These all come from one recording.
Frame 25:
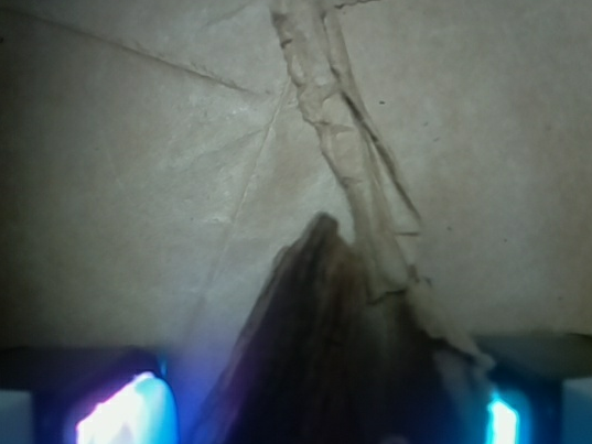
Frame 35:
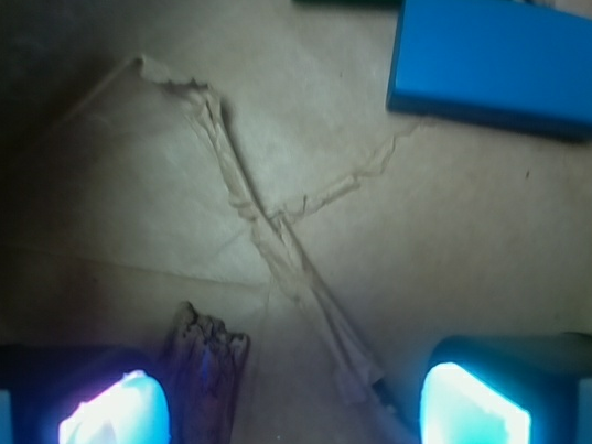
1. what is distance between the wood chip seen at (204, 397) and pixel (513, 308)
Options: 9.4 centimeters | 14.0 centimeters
9.4 centimeters
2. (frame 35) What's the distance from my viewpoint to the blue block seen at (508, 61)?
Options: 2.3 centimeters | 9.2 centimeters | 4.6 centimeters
9.2 centimeters
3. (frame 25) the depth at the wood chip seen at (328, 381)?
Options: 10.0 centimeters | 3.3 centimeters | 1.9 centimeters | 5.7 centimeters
5.7 centimeters
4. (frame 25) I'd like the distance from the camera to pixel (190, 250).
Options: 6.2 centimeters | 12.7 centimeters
6.2 centimeters
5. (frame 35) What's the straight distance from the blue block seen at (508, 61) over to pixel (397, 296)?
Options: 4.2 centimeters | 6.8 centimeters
6.8 centimeters
